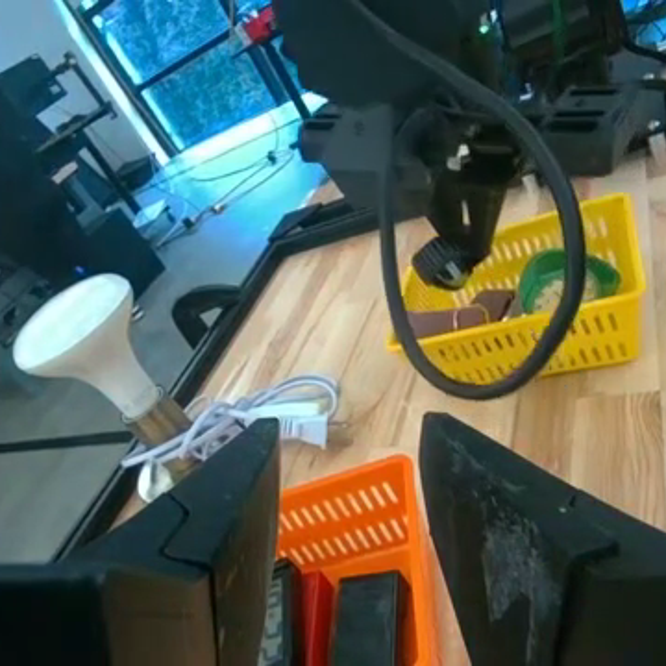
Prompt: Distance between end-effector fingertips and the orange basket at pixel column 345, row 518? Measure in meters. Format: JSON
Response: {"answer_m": 0.234}

